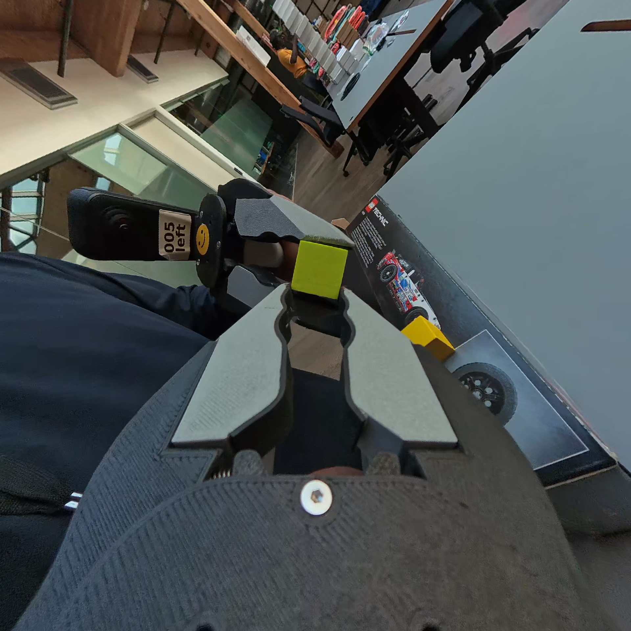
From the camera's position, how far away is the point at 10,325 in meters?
0.217

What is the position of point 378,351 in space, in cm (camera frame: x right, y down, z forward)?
(2.2, 1.2, 9.1)

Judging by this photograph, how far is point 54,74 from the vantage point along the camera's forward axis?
2.713 metres

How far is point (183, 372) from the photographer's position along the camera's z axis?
82 millimetres

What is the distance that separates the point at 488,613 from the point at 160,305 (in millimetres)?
399

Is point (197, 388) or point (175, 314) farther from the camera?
point (175, 314)

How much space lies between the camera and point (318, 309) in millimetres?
146

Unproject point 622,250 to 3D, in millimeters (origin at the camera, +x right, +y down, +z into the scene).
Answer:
(411, -87, 354)

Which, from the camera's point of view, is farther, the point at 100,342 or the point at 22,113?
the point at 22,113

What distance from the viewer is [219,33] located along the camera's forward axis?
3.144 m

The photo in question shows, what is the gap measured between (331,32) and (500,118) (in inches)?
158.42

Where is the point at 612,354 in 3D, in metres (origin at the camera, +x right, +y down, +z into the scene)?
(0.356, 0.047, 0.317)

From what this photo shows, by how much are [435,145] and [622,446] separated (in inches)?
33.61

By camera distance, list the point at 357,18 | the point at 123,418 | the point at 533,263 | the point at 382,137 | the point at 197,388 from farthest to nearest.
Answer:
the point at 357,18 > the point at 382,137 > the point at 533,263 > the point at 123,418 > the point at 197,388

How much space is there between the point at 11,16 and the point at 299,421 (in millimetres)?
4562

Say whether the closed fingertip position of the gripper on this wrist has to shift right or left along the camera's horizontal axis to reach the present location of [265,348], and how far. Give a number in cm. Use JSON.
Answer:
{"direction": "left", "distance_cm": 1.7}

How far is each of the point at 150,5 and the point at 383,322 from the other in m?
6.422

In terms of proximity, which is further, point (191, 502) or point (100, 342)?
point (100, 342)

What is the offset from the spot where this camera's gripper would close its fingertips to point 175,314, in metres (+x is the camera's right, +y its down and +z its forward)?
(-0.194, 0.012, 0.214)

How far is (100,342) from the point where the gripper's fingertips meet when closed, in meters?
0.215

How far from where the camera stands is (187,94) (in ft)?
15.021

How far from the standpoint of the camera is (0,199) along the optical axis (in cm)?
257.8

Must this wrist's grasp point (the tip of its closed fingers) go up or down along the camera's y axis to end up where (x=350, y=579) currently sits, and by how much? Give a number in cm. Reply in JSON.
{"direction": "down", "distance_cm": 5.4}

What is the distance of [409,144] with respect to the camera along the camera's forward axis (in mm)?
2247

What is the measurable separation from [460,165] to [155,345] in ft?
2.627

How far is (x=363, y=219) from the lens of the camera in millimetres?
394

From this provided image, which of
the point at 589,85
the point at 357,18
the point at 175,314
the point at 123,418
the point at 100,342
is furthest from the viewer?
the point at 357,18
